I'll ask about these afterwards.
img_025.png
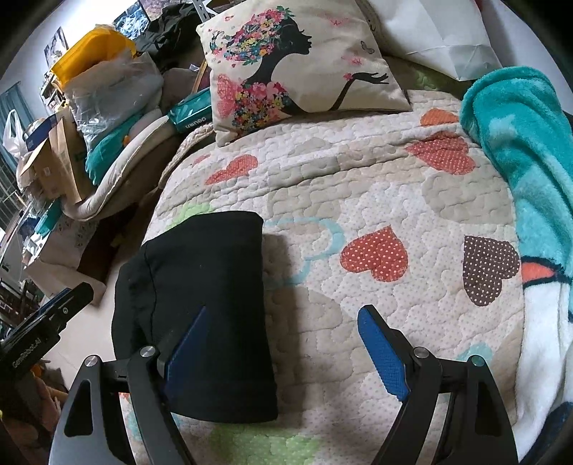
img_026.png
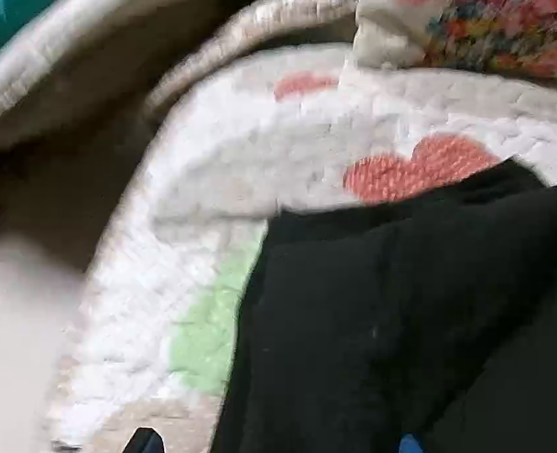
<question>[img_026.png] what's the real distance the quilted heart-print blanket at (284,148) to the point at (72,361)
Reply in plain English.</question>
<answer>Straight-line distance, the quilted heart-print blanket at (284,148) to the point at (72,361): 0.178 m.</answer>
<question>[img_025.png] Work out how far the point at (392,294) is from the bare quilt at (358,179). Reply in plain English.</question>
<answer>The distance separating the point at (392,294) and the bare quilt at (358,179) is roughly 0.145 m.</answer>
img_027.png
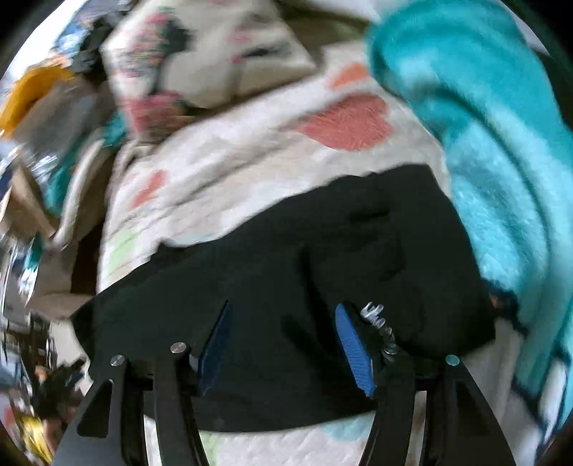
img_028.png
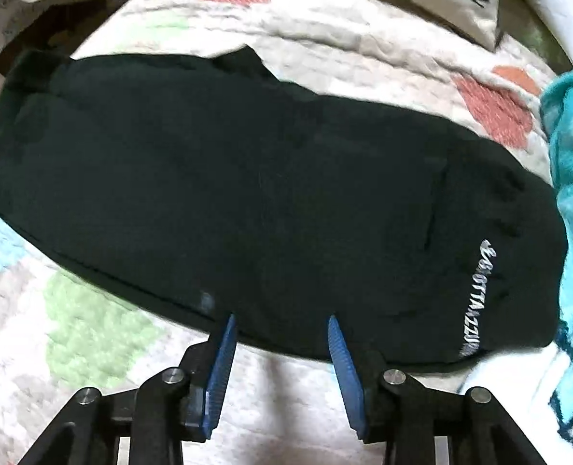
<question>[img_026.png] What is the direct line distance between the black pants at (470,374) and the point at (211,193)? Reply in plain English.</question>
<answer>The distance of the black pants at (470,374) from the point at (211,193) is about 0.177 m.</answer>
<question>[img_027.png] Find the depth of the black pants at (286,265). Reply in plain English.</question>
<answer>The depth of the black pants at (286,265) is 0.153 m.</answer>
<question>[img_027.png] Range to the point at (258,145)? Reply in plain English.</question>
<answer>The distance between the lens and the point at (258,145) is 0.229 m.</answer>
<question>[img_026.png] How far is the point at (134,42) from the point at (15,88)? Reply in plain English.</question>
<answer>Taking depth into account, the point at (134,42) and the point at (15,88) are 0.145 m apart.</answer>
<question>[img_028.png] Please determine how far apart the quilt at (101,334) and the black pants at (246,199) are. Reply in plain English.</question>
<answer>The black pants at (246,199) lies at a distance from the quilt at (101,334) of about 0.127 m.</answer>
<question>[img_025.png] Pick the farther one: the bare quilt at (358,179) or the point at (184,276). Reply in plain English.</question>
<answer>Depth comparison of the bare quilt at (358,179) and the point at (184,276): the farther is the bare quilt at (358,179).</answer>
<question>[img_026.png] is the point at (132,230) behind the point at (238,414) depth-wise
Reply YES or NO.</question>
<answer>YES.</answer>
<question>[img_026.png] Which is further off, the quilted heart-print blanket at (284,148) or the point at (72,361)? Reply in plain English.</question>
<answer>Comparing the quilted heart-print blanket at (284,148) with the point at (72,361), the object at greater depth is the quilted heart-print blanket at (284,148).</answer>
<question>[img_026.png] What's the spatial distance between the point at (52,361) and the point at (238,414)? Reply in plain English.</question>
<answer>The segment joining the point at (52,361) and the point at (238,414) has a length of 0.659 m.</answer>
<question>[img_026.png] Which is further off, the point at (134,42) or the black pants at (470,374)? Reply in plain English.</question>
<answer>Of the point at (134,42) and the black pants at (470,374), the one with the larger depth is the point at (134,42).</answer>
